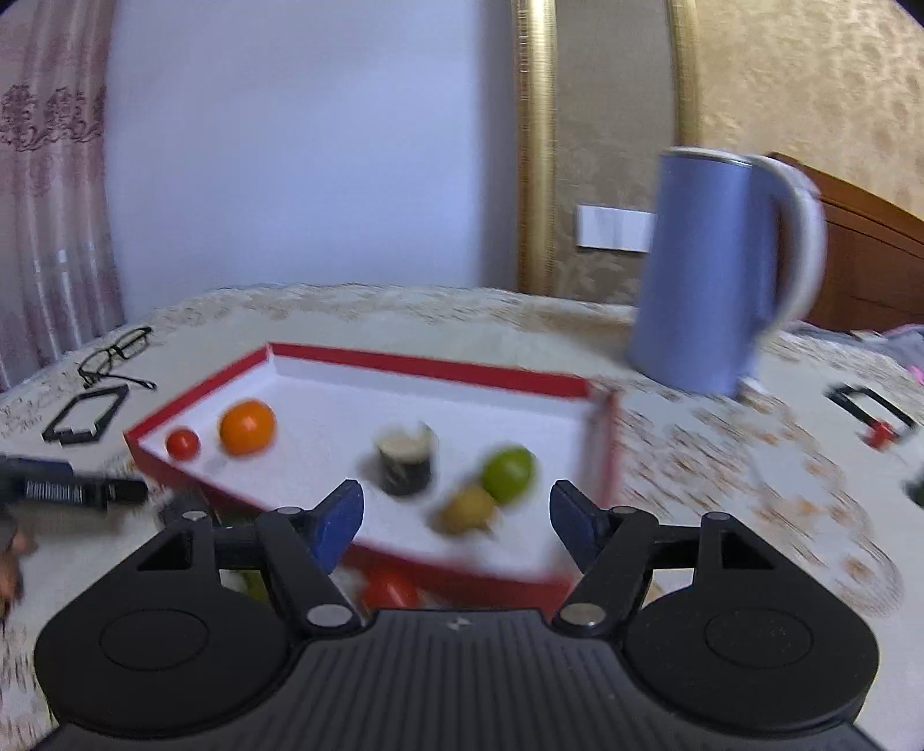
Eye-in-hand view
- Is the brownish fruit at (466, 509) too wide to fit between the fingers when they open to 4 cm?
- no
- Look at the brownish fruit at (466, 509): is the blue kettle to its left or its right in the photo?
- right
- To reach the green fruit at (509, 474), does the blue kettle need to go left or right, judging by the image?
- left
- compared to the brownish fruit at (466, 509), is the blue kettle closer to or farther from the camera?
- farther
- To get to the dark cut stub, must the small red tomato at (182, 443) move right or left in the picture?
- right
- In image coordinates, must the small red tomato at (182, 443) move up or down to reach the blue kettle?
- up
